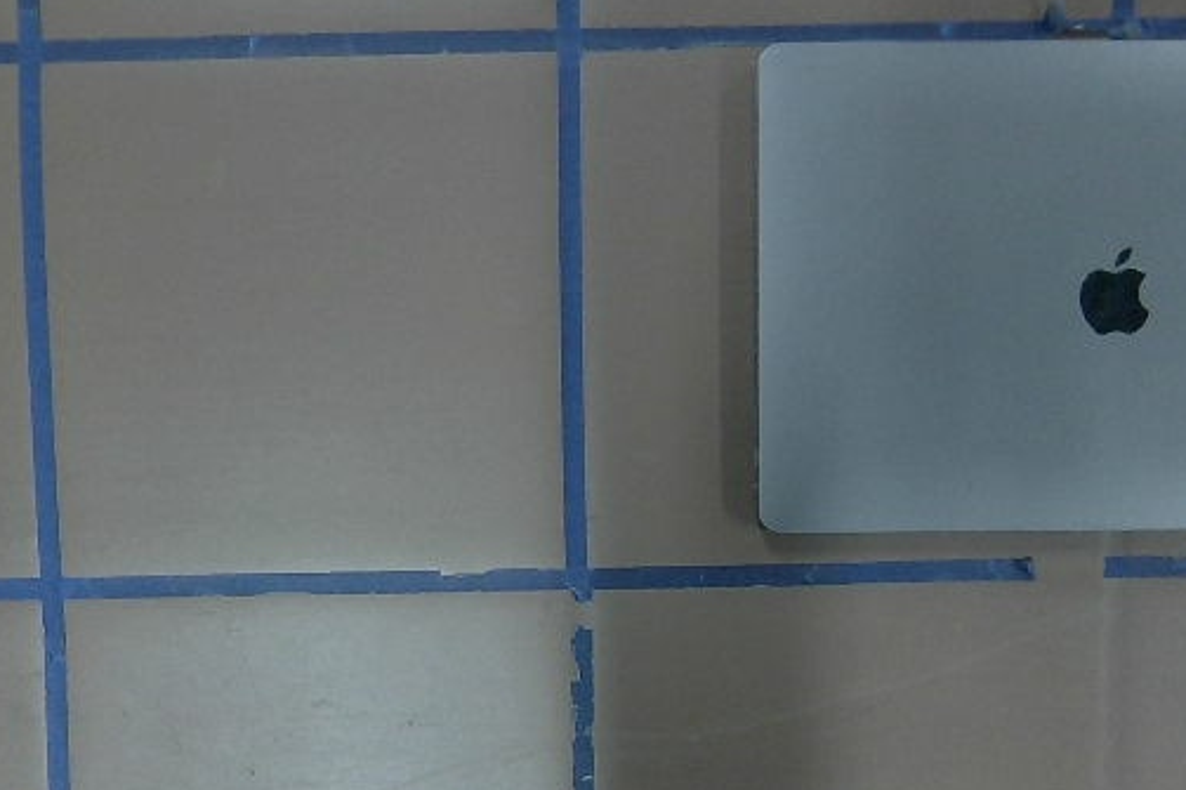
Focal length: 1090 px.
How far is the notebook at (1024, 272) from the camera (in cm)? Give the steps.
Actual span: about 21.2 cm
Endpoints: (1024, 41), (1024, 529)
Apparent span = 529 - 41 = 488 px
Distance = focal length * actual span / apparent span = 1090 * 21.2 / 488 = 47.4 cm
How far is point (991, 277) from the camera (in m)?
0.480
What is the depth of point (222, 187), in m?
0.489
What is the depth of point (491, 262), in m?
0.491
